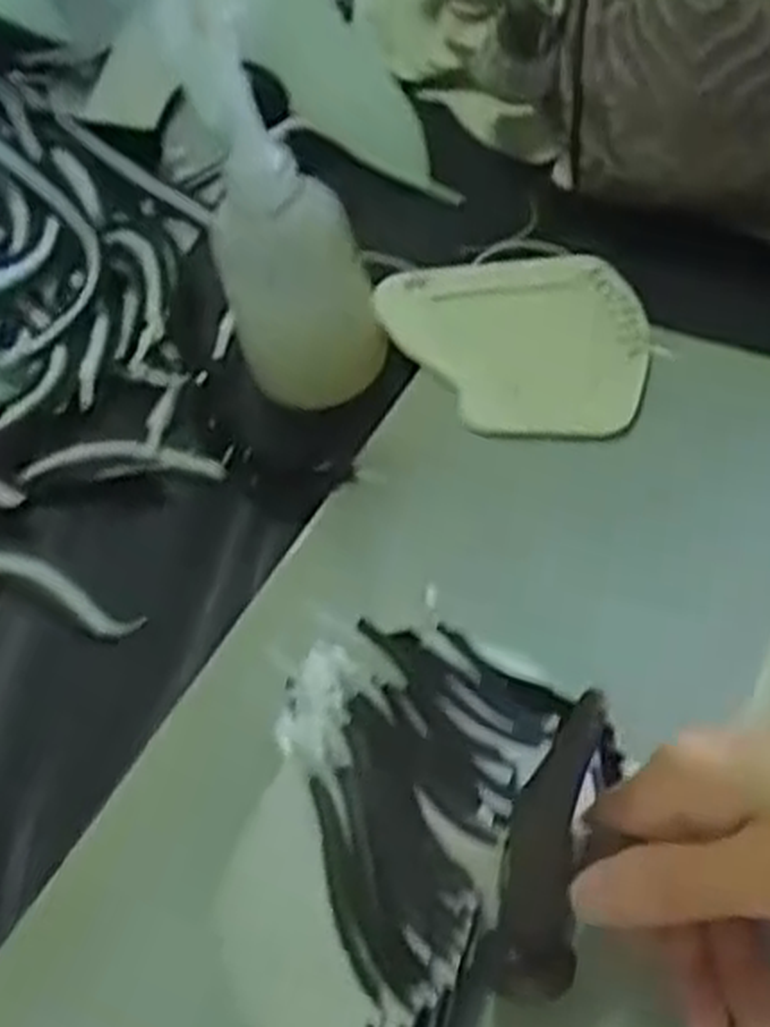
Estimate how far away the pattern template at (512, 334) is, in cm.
52.6
